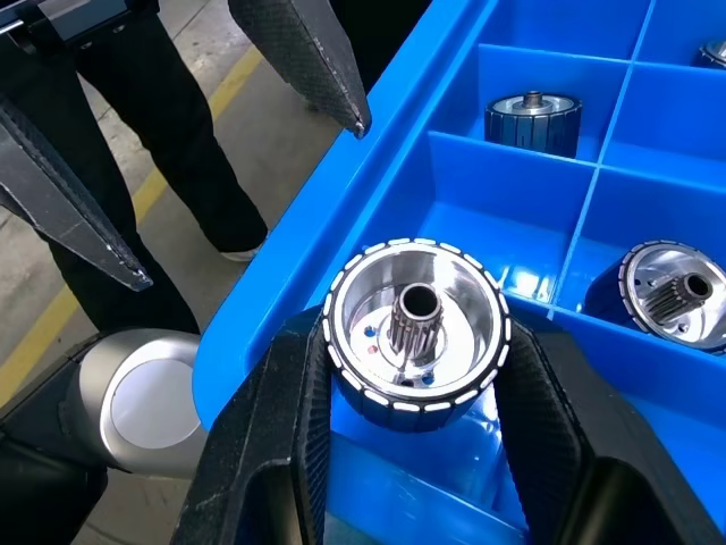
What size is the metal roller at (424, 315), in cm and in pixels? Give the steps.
Real size: about 3.6 cm
Edges: (350, 402), (474, 259)
Apparent size = sqrt((474 - 350)^2 + (402 - 259)^2) = 189 px
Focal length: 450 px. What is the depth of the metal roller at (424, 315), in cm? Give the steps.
Depth = focal length * real size / apparent size = 450 * 3.6 / 189 = 8.6 cm
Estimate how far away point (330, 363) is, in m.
0.083
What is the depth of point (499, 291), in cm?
8.4
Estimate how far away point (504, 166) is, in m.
0.148
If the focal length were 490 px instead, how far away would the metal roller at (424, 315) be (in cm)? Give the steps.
Depth = focal length * real size / apparent size = 490 * 3.6 / 189 = 9.3 cm
